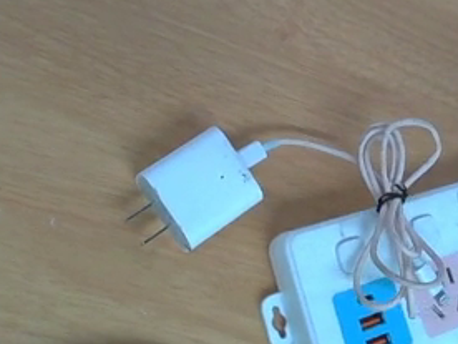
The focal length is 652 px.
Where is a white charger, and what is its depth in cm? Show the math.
Pixel: (198, 187)
Opposite edges: (196, 136), (247, 211)
Size in the image = sqrt((247 - 196)^2 + (211 - 136)^2) = 91 px
Real size: about 4.1 cm
Distance from the camera = focal length * real size / size in the image = 652 * 4.1 / 91 = 29.4 cm
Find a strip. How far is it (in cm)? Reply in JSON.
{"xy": [427, 233], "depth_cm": 32.0}
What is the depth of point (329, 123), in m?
0.35
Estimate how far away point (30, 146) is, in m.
0.30
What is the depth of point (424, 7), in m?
0.40
